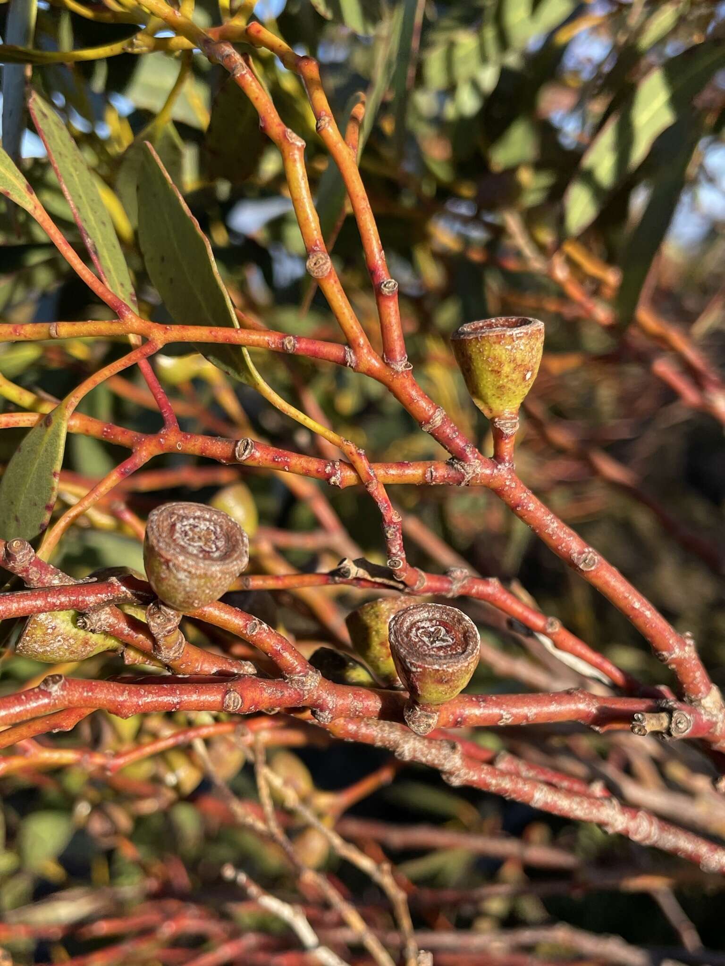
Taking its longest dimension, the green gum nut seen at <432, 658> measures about 0.015 metres.
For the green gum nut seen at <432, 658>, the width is 0.010 metres.
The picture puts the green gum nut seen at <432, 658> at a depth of 0.138 metres.
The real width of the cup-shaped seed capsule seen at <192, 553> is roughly 0.011 metres.
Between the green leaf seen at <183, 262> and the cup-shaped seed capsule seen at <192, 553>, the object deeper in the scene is the green leaf.
